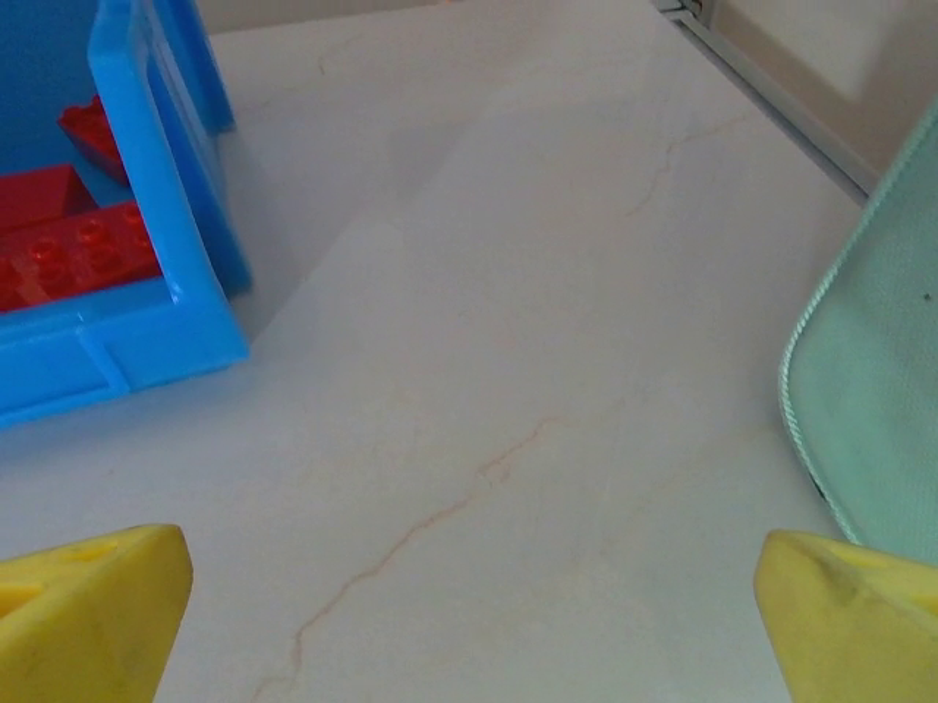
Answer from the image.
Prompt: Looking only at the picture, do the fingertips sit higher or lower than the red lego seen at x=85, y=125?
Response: lower

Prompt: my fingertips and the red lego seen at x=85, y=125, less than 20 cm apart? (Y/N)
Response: N

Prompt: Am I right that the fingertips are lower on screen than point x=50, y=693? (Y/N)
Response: N

